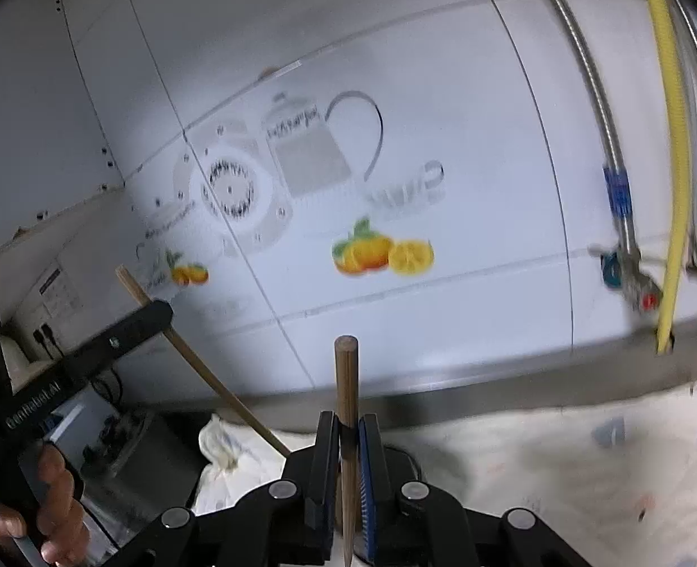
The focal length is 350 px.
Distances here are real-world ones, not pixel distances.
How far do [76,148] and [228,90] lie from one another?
21.1 centimetres

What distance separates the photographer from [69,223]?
1.123 ft

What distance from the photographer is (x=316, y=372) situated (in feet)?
1.415

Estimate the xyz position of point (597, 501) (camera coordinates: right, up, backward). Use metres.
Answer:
(0.265, -0.214, -0.234)

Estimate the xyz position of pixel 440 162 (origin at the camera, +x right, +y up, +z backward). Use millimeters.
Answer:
(80, 108, -284)

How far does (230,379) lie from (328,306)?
0.722ft

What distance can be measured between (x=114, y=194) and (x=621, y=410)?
2.227 ft

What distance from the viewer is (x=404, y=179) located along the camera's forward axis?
0.299m

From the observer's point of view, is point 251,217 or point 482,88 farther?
point 251,217

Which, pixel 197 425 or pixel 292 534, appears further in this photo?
pixel 197 425

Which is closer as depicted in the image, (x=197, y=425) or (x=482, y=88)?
(x=482, y=88)

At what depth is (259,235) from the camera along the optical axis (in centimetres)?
36.0

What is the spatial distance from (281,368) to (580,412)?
384 mm

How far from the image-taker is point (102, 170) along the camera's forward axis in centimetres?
33.5

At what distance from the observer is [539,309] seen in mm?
318

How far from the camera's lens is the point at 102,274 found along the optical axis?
0.452 m

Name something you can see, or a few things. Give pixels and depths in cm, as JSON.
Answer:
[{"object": "white cloth", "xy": [569, 476], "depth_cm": 28.0}]

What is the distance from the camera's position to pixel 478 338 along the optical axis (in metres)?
0.352
